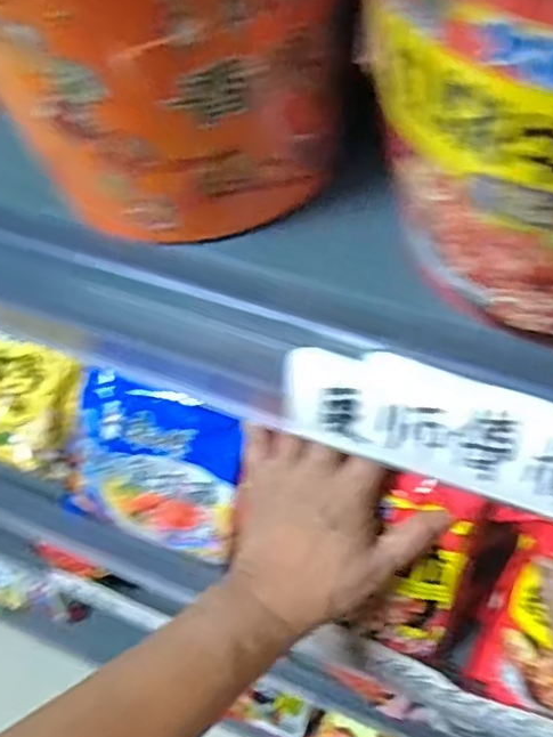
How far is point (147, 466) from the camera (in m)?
0.497
